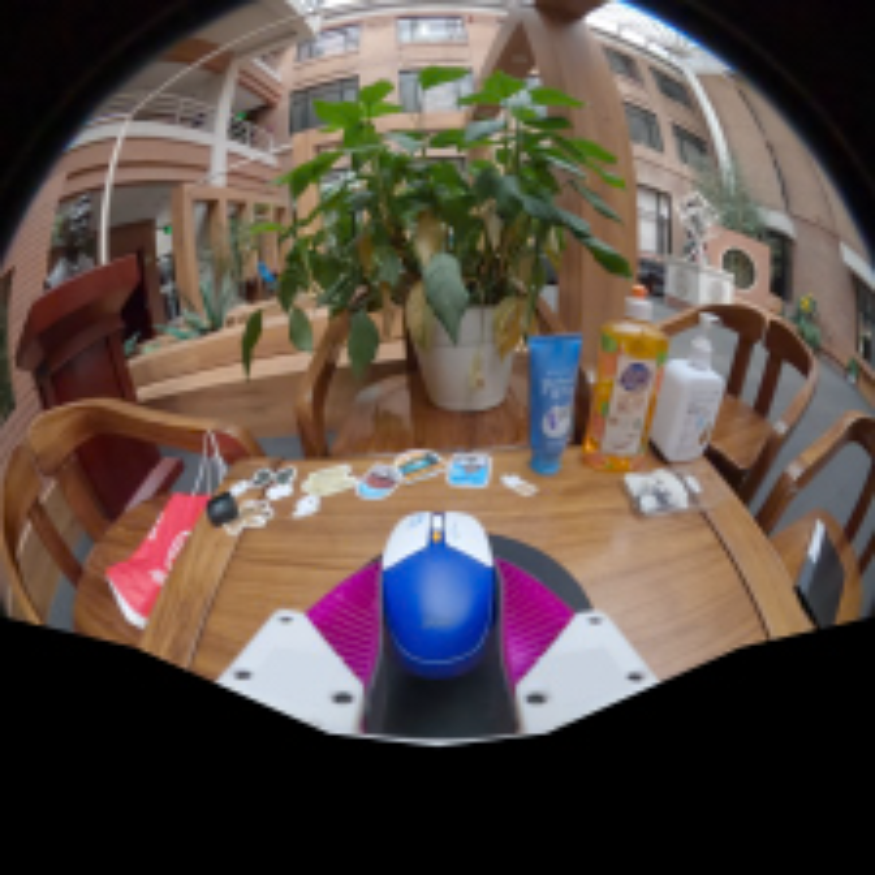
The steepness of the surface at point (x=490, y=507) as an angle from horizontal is 0°.
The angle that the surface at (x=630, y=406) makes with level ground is 90°.
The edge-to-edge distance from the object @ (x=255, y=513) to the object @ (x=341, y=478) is 44 mm.
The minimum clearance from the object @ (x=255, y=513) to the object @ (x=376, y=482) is 101 mm.
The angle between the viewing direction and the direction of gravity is 58°.
